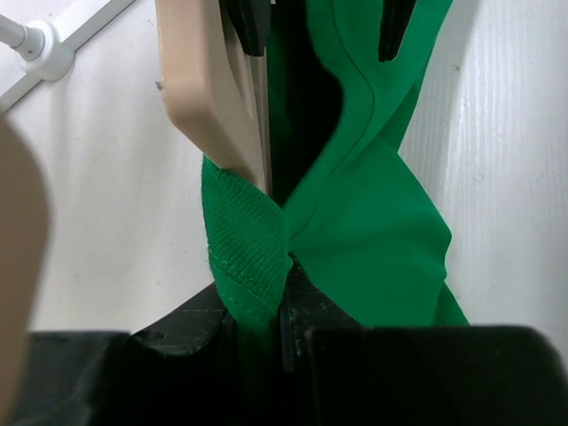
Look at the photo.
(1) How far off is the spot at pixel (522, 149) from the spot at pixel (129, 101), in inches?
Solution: Straight line: 14.0 inches.
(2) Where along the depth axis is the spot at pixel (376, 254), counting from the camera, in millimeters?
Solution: Roughly 266 millimeters from the viewpoint.
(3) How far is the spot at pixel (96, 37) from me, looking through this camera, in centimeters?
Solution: I'd estimate 43.3 centimeters.
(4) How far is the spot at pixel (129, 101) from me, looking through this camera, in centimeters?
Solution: I'd estimate 40.9 centimeters.
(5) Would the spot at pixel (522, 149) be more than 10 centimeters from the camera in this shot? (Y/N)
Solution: Y
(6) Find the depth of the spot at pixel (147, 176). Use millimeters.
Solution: The depth is 393 millimeters.
